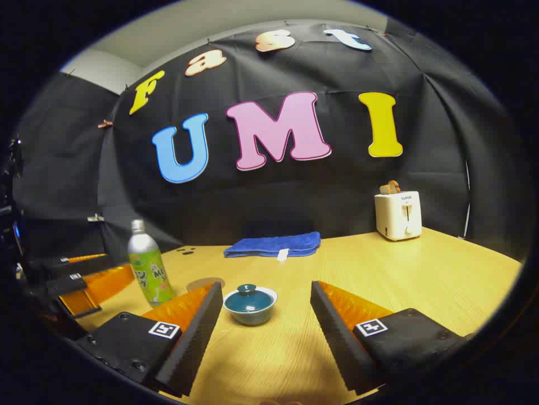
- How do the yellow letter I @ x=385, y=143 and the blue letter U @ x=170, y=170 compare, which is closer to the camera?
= yellow letter I
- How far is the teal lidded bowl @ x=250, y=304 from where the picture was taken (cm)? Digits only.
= 20.8
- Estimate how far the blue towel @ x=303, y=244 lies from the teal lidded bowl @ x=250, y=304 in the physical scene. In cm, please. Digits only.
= 44.8
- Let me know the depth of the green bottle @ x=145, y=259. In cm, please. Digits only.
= 24.6
